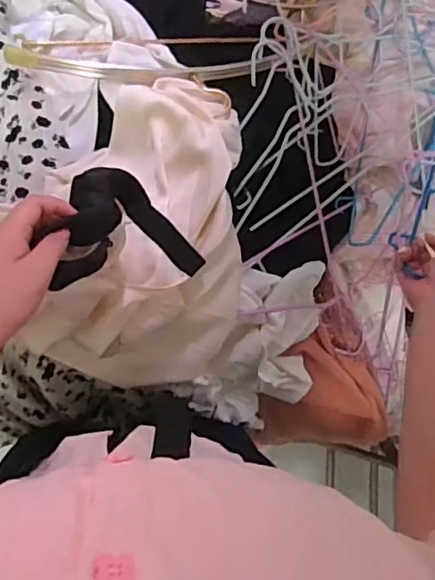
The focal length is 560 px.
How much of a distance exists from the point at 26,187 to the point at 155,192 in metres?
0.148

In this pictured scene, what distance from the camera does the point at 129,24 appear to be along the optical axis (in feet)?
2.185

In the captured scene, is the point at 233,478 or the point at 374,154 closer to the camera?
the point at 233,478

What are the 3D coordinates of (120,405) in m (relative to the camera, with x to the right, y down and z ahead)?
(-0.124, 0.145, 0.777)

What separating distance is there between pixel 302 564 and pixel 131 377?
47.2 cm

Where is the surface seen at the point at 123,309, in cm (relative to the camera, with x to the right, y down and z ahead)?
(-9.4, 1.6, 59.1)

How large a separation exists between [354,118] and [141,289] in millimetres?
399

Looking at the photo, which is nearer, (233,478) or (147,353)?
(233,478)

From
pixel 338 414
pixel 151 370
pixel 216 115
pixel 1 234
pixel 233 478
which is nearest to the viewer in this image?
pixel 233 478

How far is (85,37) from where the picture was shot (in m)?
0.679

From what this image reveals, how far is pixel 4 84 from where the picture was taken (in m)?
0.653

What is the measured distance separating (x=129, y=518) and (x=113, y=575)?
3.0 cm

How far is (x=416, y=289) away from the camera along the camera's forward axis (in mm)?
568

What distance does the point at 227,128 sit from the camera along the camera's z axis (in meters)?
0.634

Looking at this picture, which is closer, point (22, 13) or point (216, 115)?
point (216, 115)

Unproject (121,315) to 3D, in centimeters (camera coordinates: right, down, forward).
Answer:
(-9.7, 2.3, 60.0)

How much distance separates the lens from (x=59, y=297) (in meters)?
0.558

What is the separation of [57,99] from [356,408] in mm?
549

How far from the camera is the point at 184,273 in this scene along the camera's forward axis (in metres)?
0.601

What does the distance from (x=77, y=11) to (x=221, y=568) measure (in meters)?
0.704

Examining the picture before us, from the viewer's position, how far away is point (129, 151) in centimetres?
60.7

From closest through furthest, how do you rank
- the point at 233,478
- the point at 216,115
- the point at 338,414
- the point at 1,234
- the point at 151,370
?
the point at 233,478 < the point at 1,234 < the point at 216,115 < the point at 151,370 < the point at 338,414

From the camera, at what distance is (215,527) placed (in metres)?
0.277
